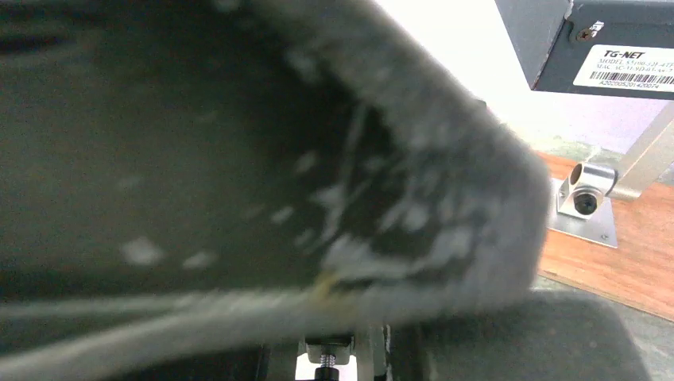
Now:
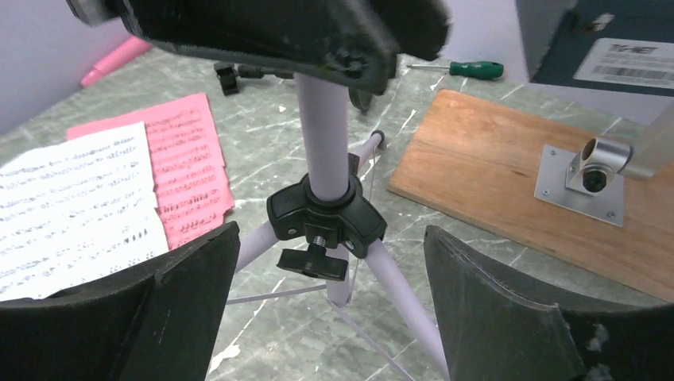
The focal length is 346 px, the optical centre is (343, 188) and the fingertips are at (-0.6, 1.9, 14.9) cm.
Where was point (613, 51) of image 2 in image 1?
[607, 57]
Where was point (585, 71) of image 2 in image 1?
[583, 77]
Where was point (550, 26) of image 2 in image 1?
[547, 36]
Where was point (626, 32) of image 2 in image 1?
[617, 38]
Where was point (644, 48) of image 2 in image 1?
[634, 53]
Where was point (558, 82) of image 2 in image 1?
[559, 88]
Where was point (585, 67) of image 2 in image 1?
[583, 73]
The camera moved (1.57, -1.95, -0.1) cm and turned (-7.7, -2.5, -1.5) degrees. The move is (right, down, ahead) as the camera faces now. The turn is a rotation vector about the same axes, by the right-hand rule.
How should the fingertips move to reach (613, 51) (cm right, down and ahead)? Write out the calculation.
In image 1: (607, 57)
Lens distortion: small
Corrected for the turn = (607, 57) rotated by (7.7, 2.5, 1.5) degrees = (654, 3)
Disparity in y = 3 - 51 = -48 px
Pixels from centre = 3 - 188 = -185 px
Depth = (focal length × move down - pixels from centre × move ahead) / disparity = (346 × (-1.95) - (-185) × (-0.1)) / (-48) = (-674.7 - 18.5) / (-48) = -693.2 / (-48) = 14.4 cm
Right of the camera ≈ 11.4 cm
Down from the camera ≈ -5.8 cm
From the fingertips = (right, down, depth) - fingertips = (11.4, -5.8, 14.4) - (-0.6, 1.9, 14.9) = (12.0, -7.7, -0.5) cm
Would the fingertips close on that exact spot? no
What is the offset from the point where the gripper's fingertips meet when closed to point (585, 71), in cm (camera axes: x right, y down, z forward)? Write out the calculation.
In image 1: (583, 77)
Lens distortion: small
Corrected for the turn = (583, 77) rotated by (7.7, 2.5, 1.5) degrees = (624, 26)
Disparity in y = 26 - 71 = -45 px
Pixels from centre = 26 - 188 = -162 px
Depth = (focal length × move down - pixels from centre × move ahead) / disparity = (346 × (-1.95) - (-162) × (-0.1)) / (-45) = (-674.7 - 16.2) / (-45) = -690.9 / (-45) = 15.4 cm
Right of the camera ≈ 10.9 cm
Down from the camera ≈ -5.3 cm
From the fingertips = (right, down, depth) - fingertips = (10.9, -5.3, 15.4) - (-0.6, 1.9, 14.9) = (11.5, -7.2, 0.5) cm
Would the fingertips close on that exact spot? no
